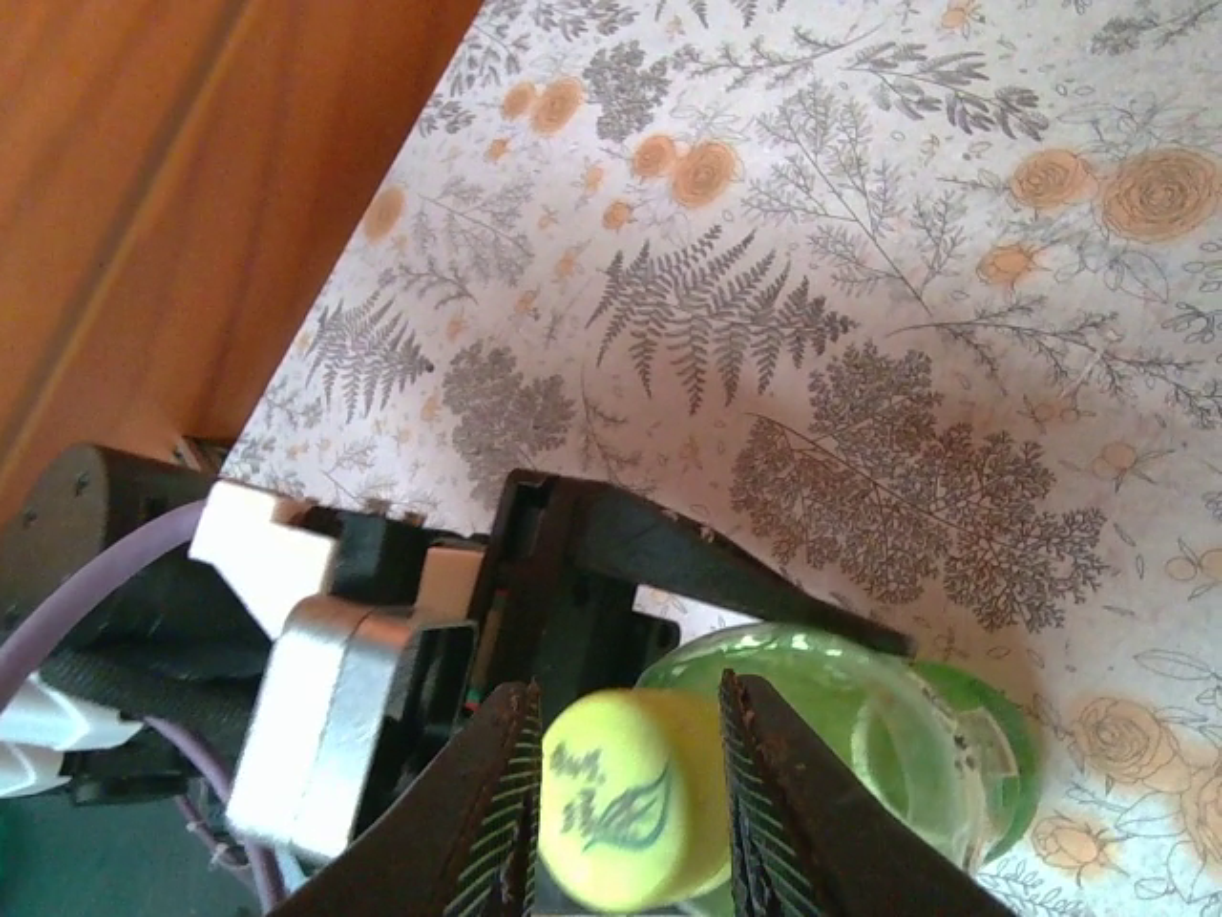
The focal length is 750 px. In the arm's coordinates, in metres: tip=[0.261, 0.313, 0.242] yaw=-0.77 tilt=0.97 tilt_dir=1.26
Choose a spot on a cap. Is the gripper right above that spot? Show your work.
Cap: pixel (615, 799)
Spot straight below the gripper: (682, 717)
Offset right in the image ≈ -0.009 m
Offset up in the image ≈ -0.011 m
Image right, in the arm's axes = (cos(yaw), sin(yaw)) = (cos(-0.77), sin(-0.77)) = (0.718, -0.696)
Image up, in the arm's axes = (-sin(yaw), cos(yaw)) = (0.696, 0.718)
Move = offset right · image right + offset up · image up = -0.009 · (0.718, -0.696) + (-0.011) · (0.696, 0.718) = (-0.014, -0.002) m
Goal = tip + move = (0.261, 0.313) + (-0.014, -0.002) = (0.247, 0.311) m
Distance to move = √((-0.014)² + (-0.002)²) = 0.014 m
Lined up (within 0.02 m)? 0.014 < 0.02, so yes
